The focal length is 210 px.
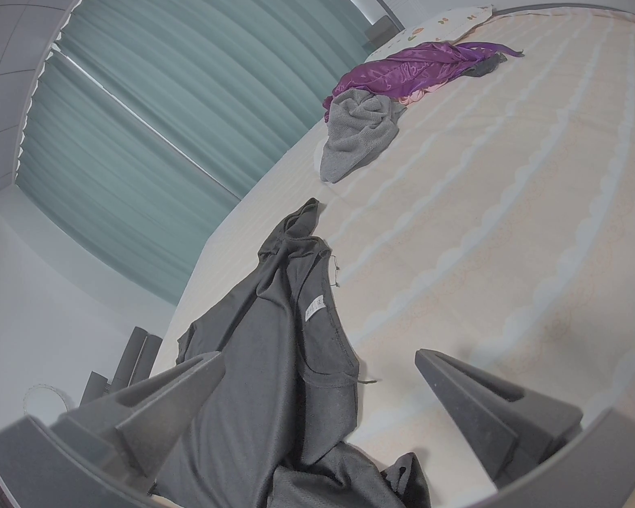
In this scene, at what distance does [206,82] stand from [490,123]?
167.8cm

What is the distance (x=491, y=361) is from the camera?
0.10 metres

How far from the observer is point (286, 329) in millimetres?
239

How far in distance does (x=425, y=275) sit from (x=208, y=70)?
175.6cm

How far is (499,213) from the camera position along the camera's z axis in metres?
0.14

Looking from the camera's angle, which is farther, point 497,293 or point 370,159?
point 370,159

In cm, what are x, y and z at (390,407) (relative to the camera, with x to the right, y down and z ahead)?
(5.4, 11.2, 12.8)

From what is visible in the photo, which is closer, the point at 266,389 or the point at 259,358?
the point at 266,389

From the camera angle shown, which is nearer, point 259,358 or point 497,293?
point 497,293

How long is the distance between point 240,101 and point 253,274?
1.43m

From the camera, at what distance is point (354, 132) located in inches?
14.06

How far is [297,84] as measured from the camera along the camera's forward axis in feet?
3.98

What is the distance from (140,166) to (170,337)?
4.844 ft

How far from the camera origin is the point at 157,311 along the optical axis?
201.0 centimetres

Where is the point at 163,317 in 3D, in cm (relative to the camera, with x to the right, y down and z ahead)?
(-177.2, 73.9, 203.2)

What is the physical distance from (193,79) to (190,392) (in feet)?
5.90

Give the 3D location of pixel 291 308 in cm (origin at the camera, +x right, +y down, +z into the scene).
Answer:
(-3.3, 6.9, 26.0)

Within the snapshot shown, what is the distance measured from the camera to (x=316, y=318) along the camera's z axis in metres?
0.23

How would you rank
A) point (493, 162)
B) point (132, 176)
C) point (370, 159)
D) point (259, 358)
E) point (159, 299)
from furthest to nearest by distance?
point (159, 299) > point (132, 176) > point (370, 159) > point (259, 358) > point (493, 162)

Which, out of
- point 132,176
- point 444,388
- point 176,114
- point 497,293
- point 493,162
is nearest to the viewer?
point 444,388

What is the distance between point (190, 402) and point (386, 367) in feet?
0.46

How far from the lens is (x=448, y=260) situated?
6.43 inches

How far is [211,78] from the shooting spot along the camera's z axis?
1079mm
